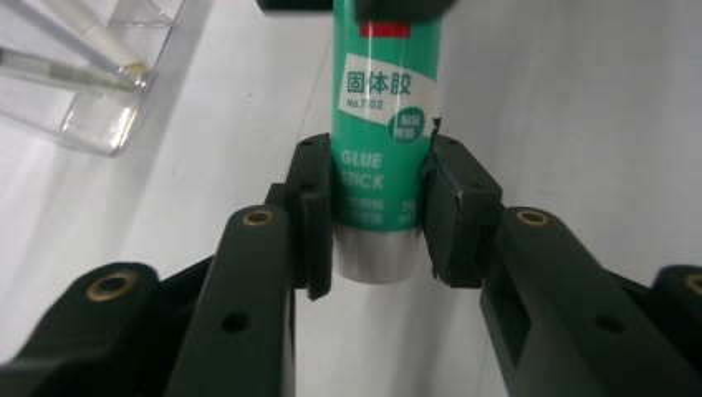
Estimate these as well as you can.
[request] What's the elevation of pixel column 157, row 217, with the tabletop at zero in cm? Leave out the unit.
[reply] 0.0
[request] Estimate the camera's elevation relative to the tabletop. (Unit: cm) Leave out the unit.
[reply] 13.2
